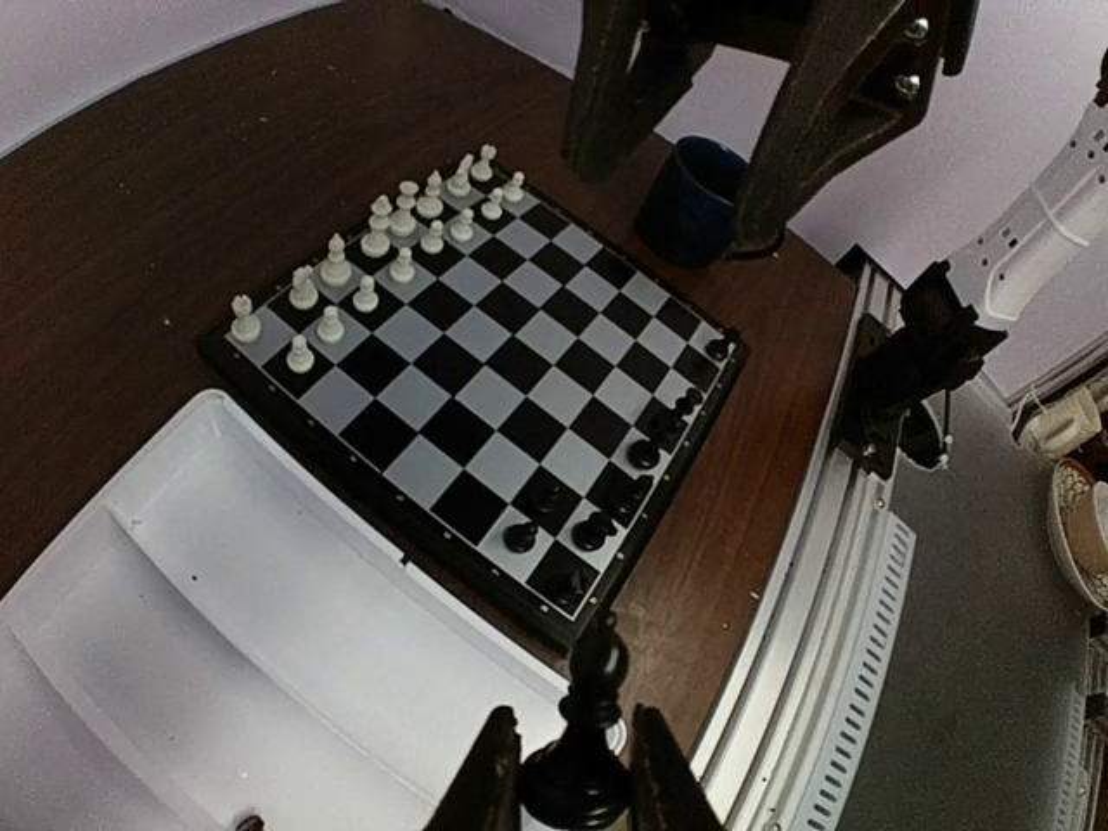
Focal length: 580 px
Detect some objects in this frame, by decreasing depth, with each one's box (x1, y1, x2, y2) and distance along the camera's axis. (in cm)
dark blue mug: [635, 137, 783, 268]; 43.8 cm
white chess piece: [504, 171, 525, 204]; 42.4 cm
white chess piece: [469, 144, 497, 182]; 42.3 cm
white chess piece: [480, 187, 504, 222]; 40.7 cm
white chess piece: [447, 154, 474, 197]; 40.2 cm
white chess piece: [448, 208, 474, 242]; 38.6 cm
white chess piece: [416, 170, 443, 220]; 38.5 cm
white chess piece: [390, 246, 416, 284]; 35.3 cm
chessboard: [197, 145, 748, 647]; 34.7 cm
white chess piece: [353, 275, 379, 313]; 33.5 cm
white chess piece: [320, 234, 351, 287]; 33.2 cm
white chess piece: [289, 267, 319, 312]; 31.8 cm
white chess piece: [317, 305, 345, 345]; 31.6 cm
white chess piece: [286, 334, 315, 374]; 30.3 cm
white chess piece: [230, 294, 261, 345]; 29.8 cm
white plastic tray: [0, 391, 564, 831]; 23.9 cm

